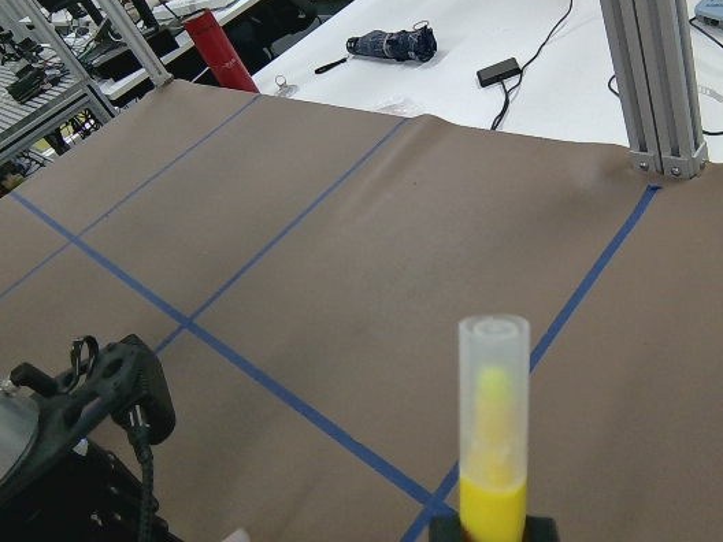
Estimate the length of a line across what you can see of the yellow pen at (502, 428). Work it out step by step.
Physical span ≈ 1.4 cm
Edges: (460, 428), (526, 428)
Span in the image = 526 - 460 = 66 px
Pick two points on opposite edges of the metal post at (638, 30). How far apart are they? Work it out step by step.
Physical span ≈ 6.3 cm
Edges: (609, 34), (686, 24)
Span in the image = √((686 - 609)² + (34 - 24)²) = 78 px
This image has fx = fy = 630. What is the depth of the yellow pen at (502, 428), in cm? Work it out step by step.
Depth = focal length · physical span / span in the image = 630 · 1.4 / 66 = 13.4 cm
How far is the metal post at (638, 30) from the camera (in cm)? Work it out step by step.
Depth = focal length · physical span / span in the image = 630 · 6.3 / 78 = 50.9 cm
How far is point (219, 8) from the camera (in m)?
2.168
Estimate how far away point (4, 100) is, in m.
1.976
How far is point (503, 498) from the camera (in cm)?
13.1
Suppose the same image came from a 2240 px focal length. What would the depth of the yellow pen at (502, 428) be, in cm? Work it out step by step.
Depth = focal length · physical span / span in the image = 2240 · 1.4 / 66 = 47.5 cm
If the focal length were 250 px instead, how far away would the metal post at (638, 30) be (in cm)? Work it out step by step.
Depth = focal length · physical span / span in the image = 250 · 6.3 / 78 = 20.2 cm
